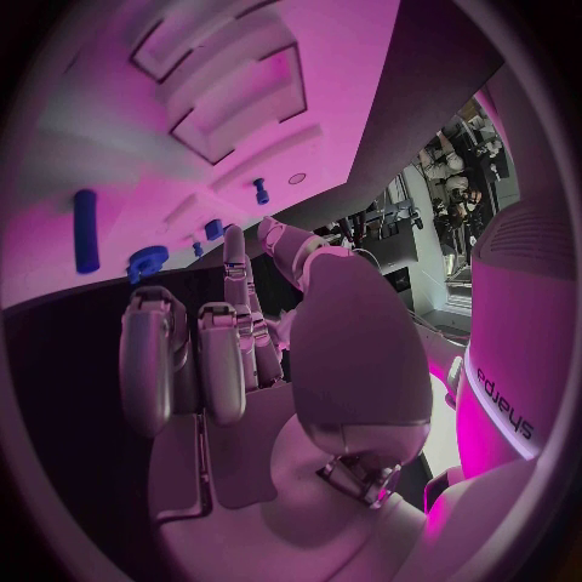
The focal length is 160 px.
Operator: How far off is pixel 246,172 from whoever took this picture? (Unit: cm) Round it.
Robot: 13cm.
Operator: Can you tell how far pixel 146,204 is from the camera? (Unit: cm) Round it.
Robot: 11cm.
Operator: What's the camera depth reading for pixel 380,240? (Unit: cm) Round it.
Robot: 129cm.
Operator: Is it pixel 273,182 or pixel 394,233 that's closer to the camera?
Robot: Pixel 273,182.
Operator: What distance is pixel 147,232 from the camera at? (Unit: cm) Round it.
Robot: 14cm.
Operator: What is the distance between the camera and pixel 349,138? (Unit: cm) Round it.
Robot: 14cm.
